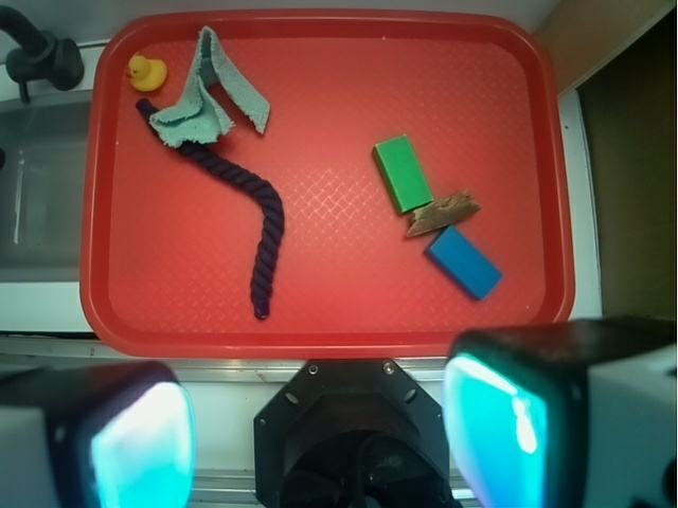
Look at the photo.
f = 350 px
I'm curious how wide the blue block is. Give it in mm. No need to be exact.
32 mm
How wide should I open the fingers to get around the chip in mm? No need to be exact.
24 mm
Sanity check: how long is the chip really in mm? No need to be exact.
57 mm
Give an estimate of the overall length of the blue block. Give it in mm. No need to be exact.
63 mm
